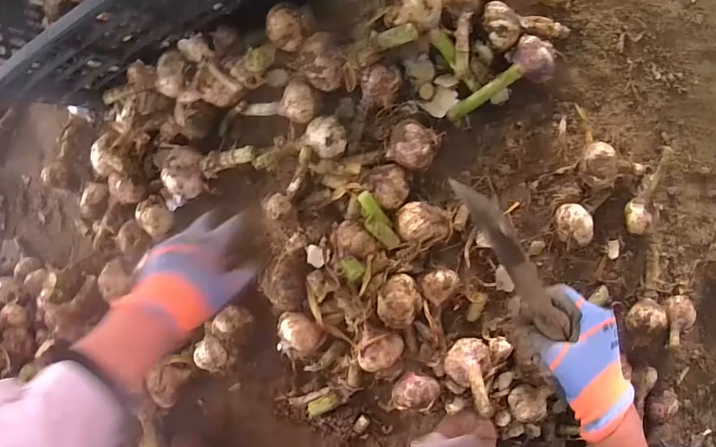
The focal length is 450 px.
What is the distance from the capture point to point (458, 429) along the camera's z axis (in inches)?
19.14

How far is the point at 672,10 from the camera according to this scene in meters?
0.455

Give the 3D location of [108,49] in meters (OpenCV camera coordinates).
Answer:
(-0.248, -0.179, 0.383)

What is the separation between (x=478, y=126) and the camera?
0.483m

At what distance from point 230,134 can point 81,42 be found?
0.683ft

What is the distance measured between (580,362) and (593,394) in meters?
0.029

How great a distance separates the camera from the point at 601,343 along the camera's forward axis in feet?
0.968

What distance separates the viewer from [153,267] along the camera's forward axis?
35.7 centimetres

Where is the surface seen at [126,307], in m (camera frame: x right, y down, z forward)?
(-0.182, 0.069, 0.321)

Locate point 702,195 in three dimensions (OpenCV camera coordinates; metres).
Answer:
(0.474, -0.032, 0.479)

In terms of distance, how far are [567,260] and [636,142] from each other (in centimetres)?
17.1

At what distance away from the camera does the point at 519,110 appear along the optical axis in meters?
0.476

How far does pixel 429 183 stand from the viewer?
1.636ft

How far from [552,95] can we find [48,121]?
0.674 meters

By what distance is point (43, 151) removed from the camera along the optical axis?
53.6cm

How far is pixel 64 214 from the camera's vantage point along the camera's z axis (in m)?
0.539
